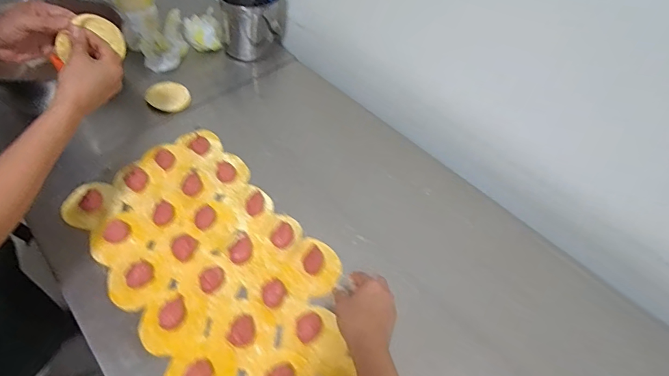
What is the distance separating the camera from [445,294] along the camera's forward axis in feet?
2.749

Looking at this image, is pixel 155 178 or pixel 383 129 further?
pixel 383 129

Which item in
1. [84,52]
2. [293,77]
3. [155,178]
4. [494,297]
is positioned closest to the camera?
[84,52]

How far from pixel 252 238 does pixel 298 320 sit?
0.456 feet

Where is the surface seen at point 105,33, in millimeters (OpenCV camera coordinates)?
(-307, -207, 527)

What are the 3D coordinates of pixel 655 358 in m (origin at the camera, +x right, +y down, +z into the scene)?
(0.415, 0.221, 0.672)

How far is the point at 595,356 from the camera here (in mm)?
705

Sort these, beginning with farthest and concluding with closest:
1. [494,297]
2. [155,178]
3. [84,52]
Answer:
[494,297]
[155,178]
[84,52]

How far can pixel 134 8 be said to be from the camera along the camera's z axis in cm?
83.3

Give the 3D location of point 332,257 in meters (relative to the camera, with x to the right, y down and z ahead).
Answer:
(-0.008, 0.099, 0.640)

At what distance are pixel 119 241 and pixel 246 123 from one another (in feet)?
1.220

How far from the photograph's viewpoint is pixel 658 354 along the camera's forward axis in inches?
26.46

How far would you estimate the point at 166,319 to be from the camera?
1.766 ft

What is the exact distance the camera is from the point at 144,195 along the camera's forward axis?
65.2 cm

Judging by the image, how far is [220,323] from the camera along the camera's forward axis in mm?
559

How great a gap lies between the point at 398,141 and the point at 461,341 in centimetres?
37.4

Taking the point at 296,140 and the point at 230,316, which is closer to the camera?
the point at 230,316

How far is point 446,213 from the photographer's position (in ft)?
2.835

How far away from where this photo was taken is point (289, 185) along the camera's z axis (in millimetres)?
905

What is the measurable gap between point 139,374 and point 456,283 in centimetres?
55.4

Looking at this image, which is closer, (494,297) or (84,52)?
(84,52)

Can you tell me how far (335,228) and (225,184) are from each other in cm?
29.3

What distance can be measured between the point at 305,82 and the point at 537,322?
585mm
